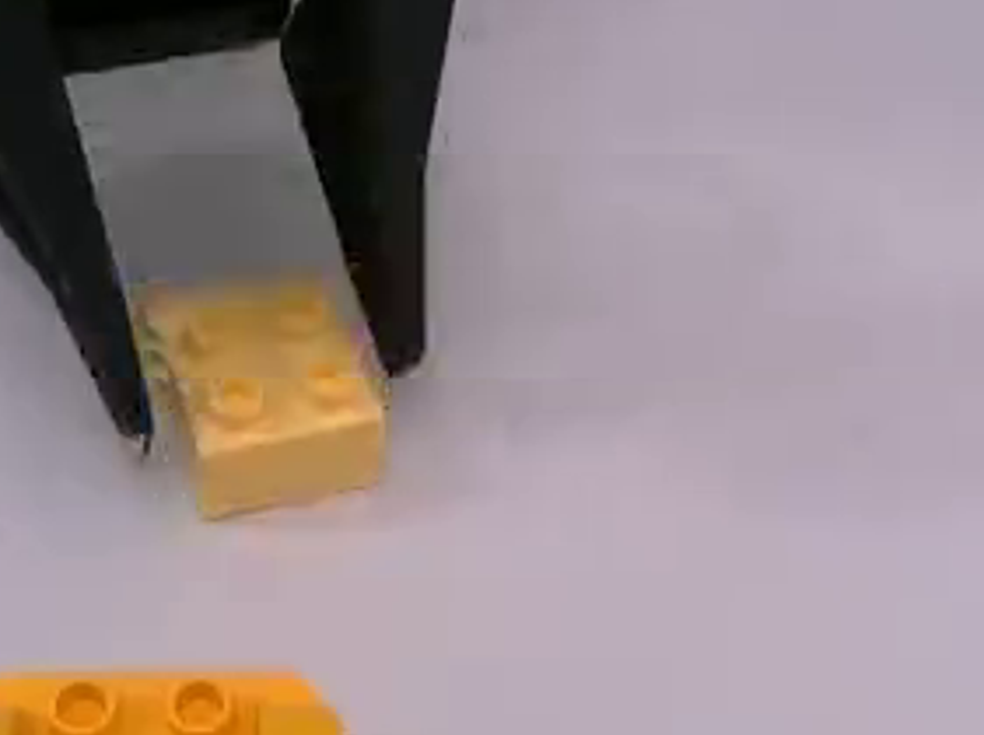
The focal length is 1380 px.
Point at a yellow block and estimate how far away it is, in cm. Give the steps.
Position in the image: (264, 376)
Edges: (249, 290), (284, 500)
Span in the image = √((284 − 249)² + (500 − 290)²) = 213 px
Real span ≈ 3.8 cm
Distance from the camera = focal length × real span / span in the image = 1380 × 3.8 / 213 = 24.6 cm
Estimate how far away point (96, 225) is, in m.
0.214
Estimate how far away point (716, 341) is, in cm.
28.2
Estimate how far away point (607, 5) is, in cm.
35.1
